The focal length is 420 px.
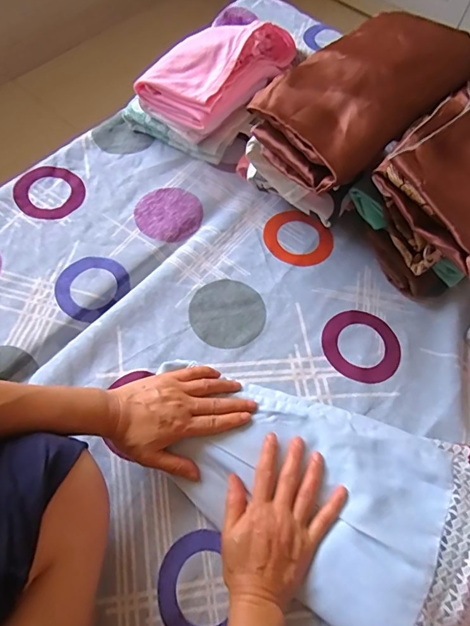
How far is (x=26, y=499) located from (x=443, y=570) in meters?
0.361

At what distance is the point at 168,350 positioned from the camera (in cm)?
50.9

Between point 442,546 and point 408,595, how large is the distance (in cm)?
5.6

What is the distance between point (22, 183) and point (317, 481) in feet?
1.802

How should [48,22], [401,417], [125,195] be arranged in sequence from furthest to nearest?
[48,22], [125,195], [401,417]

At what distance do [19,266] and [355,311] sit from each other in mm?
436

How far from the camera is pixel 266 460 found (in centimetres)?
42.8

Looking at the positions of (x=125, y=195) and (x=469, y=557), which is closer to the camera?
(x=469, y=557)

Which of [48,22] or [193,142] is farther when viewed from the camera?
[48,22]

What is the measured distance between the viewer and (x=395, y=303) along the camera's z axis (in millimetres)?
537

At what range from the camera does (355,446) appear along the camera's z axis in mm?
438

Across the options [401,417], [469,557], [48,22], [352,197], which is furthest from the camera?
[48,22]

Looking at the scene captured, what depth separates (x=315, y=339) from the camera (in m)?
0.516

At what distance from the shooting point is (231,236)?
1.888 ft

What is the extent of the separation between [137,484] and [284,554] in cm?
16.1

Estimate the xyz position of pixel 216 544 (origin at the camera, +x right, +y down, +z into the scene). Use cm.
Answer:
(-1.7, 22.7, 42.7)

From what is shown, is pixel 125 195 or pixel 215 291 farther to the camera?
pixel 125 195

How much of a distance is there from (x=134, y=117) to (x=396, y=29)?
1.256 ft

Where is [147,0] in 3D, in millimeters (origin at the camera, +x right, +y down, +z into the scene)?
(-308, -1108, 1448)

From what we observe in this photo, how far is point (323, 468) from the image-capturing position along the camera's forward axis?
435mm

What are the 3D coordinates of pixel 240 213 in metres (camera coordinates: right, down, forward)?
(0.008, -0.141, 0.589)

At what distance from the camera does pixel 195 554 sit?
0.423 m

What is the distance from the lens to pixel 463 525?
403 mm
